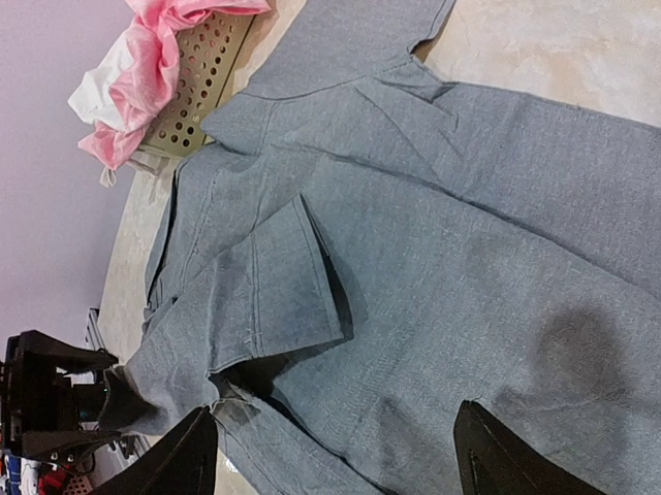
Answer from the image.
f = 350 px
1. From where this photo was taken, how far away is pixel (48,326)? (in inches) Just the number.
20.4
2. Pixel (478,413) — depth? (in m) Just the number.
0.082
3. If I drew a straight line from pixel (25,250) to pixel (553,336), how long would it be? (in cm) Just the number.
70.0
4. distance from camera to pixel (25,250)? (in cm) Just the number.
44.5
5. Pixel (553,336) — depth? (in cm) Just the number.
13.5
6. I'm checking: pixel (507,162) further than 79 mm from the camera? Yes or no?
yes
